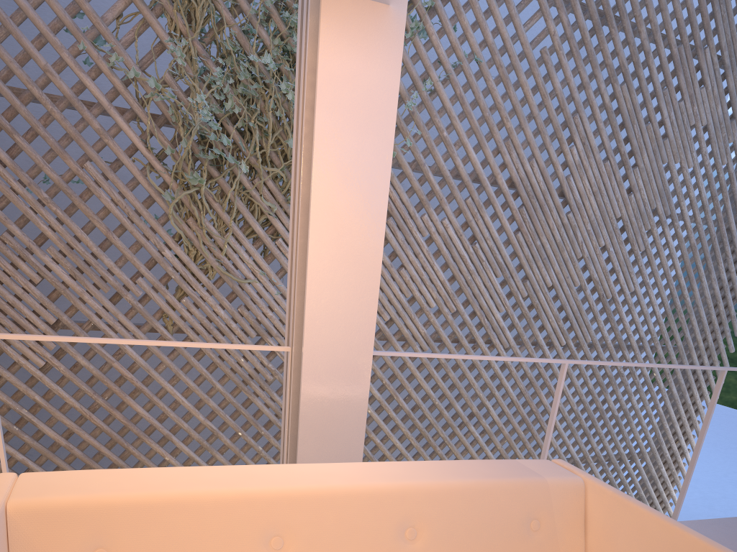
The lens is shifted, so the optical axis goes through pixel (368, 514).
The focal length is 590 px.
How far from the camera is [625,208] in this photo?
3.31 m

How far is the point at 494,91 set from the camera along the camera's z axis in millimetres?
2713

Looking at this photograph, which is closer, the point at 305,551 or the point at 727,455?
the point at 305,551

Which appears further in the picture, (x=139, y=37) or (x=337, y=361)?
(x=139, y=37)

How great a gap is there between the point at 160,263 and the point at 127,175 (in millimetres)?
1497

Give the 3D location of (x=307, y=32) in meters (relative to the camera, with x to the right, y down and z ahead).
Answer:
(-0.11, -0.84, 1.04)

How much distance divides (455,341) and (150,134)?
174 cm

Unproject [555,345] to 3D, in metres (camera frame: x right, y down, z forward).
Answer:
(1.10, -0.99, 3.47)

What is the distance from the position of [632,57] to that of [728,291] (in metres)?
1.65

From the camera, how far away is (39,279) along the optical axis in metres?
2.24

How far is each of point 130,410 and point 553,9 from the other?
12.5 ft

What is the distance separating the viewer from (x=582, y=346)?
3577 mm

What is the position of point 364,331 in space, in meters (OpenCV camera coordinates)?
(-0.01, -0.37, 1.20)

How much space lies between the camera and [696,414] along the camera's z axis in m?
4.41

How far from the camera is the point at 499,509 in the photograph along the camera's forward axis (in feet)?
3.34

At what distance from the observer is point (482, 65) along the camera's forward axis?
2643mm

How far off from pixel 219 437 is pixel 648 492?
334 centimetres

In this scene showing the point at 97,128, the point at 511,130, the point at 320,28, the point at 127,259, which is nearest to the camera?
the point at 320,28

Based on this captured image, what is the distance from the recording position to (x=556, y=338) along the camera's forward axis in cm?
346

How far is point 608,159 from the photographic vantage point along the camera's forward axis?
3.14 m

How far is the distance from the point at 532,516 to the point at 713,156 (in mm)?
3619

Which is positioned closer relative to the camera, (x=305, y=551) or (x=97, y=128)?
(x=305, y=551)

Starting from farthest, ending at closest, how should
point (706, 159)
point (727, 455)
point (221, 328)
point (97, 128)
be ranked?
point (727, 455) > point (706, 159) > point (221, 328) > point (97, 128)
